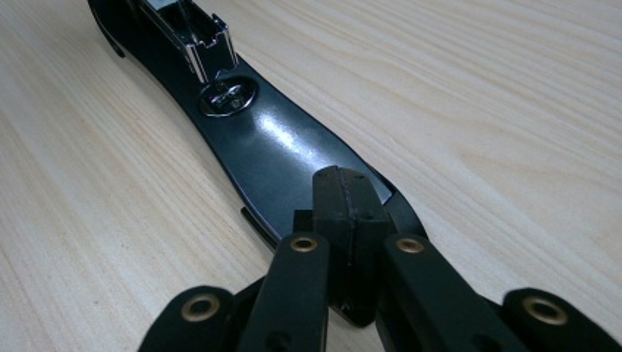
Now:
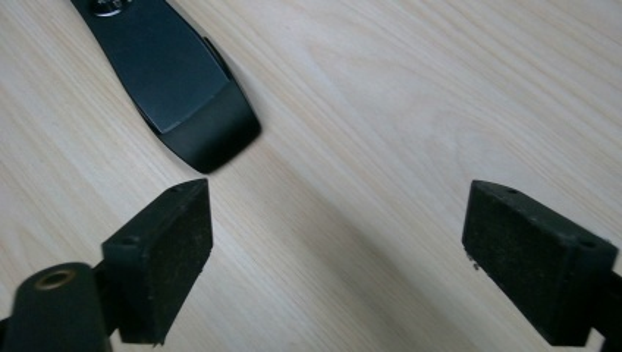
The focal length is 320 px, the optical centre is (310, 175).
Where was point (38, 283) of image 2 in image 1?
on the gripper
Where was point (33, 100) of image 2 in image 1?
[97, 213]
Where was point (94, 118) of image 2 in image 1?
[182, 237]
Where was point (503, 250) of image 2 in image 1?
on the gripper
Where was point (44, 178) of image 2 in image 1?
[94, 329]
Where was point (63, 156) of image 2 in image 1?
[130, 293]
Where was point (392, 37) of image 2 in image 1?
[556, 146]
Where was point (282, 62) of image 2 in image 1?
[432, 171]
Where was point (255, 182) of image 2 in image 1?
hidden
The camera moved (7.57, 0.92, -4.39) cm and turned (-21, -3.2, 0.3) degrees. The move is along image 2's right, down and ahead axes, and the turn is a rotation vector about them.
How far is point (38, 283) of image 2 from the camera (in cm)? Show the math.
Same point in image 1: it moves with the camera, so can't triangulate
Depth by eye ≈ 5.9 cm
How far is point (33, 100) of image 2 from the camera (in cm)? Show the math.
Same point in image 1: (97, 213)
Lens distortion: small
With the camera's turn undone = (97, 213) rotated by (21, 3.2, -0.3) degrees = (117, 96)
Parallax in x = 117 − 33 = 84 px
Pixels from centre = 117 − 310 = -193 px
Depth = (focal length × move right − pixels from centre × move ahead) / parallax = (320 × 7.57 − (-193) × (-4.39)) / 84 = (2422.4 − 847.27) / 84 = 1575.13 / 84 = 18.8 cm
